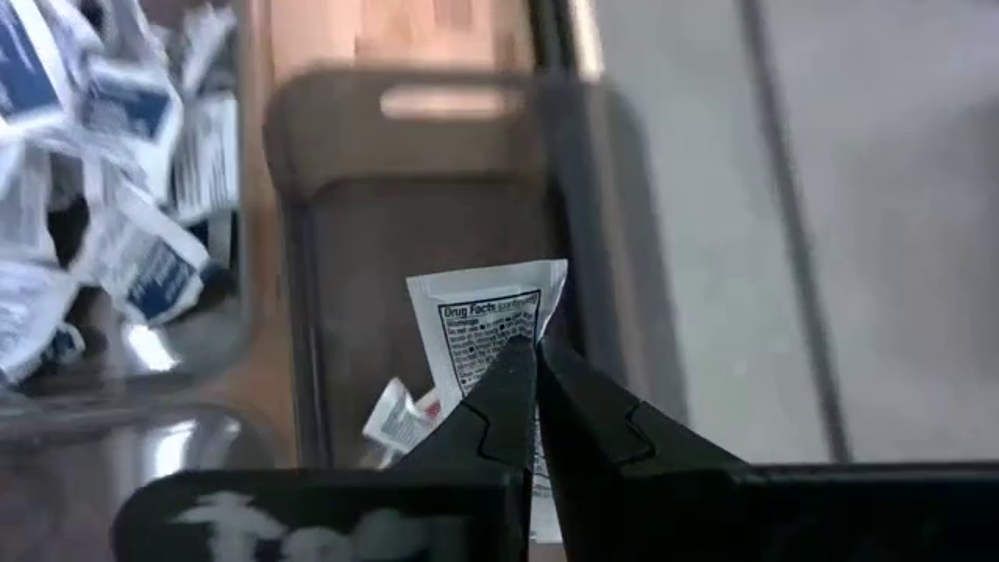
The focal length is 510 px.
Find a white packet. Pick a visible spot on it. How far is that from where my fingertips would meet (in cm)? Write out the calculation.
Where the fingertips would meet: pixel (545, 366), depth ≈ 10.9 cm
White packet: pixel (141, 258), depth ≈ 19.3 cm
Ahead = object depth - fingertip depth = 19.3 - 10.9 = 8.4 cm
Right of the fingertips ≈ -14.6 cm
Down from the fingertips ≈ -2.7 cm
Distance = √(ahead² + right² + down²) = √(8.4² + (-14.6)² + (-2.7)²) = 17.1 cm
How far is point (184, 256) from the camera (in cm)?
19.0
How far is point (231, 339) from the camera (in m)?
0.216
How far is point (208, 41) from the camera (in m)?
0.186
